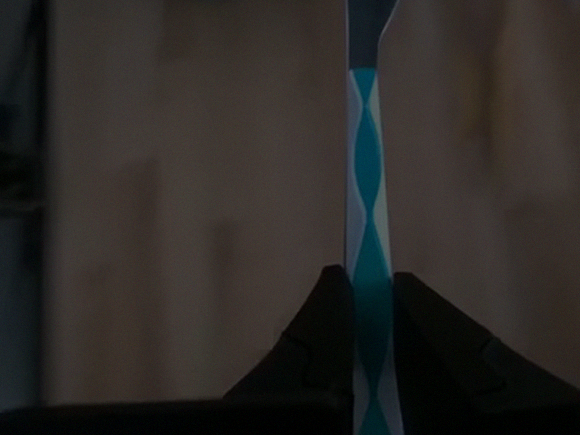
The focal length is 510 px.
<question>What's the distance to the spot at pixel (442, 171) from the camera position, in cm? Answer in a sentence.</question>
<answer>The distance from the camera to the spot at pixel (442, 171) comes out to 28.7 centimeters.</answer>
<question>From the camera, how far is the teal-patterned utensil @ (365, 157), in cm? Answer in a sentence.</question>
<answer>From the lens, the teal-patterned utensil @ (365, 157) is about 11.2 centimeters away.</answer>
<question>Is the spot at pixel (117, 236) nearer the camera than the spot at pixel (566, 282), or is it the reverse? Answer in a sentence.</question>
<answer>Of the spot at pixel (117, 236) and the spot at pixel (566, 282), the lower depth value goes to the spot at pixel (566, 282).</answer>
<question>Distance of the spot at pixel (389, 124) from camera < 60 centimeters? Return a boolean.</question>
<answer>true</answer>
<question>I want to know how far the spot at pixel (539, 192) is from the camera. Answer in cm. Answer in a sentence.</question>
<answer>The spot at pixel (539, 192) sits 26.4 centimeters from the camera.</answer>
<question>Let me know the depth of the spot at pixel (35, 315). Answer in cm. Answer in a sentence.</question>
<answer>The z-distance from the camera to the spot at pixel (35, 315) is 39.3 centimeters.</answer>
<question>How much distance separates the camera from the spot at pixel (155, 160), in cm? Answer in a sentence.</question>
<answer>The camera is separated from the spot at pixel (155, 160) by 36.9 centimeters.</answer>
